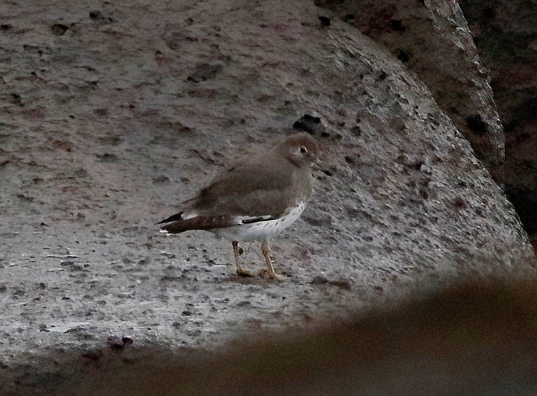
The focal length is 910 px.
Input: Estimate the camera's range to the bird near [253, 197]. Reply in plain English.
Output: It's 1.153 meters away.
